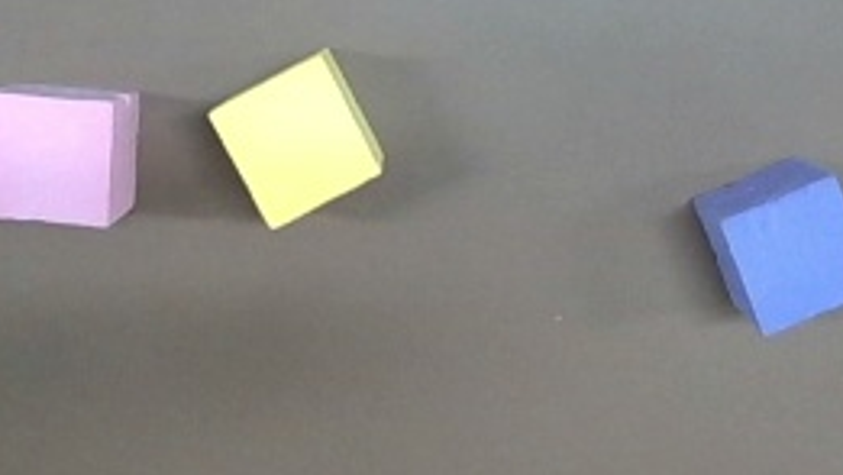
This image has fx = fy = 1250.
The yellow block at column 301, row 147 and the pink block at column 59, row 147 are 0.112m apart.
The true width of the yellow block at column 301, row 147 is 0.061m.
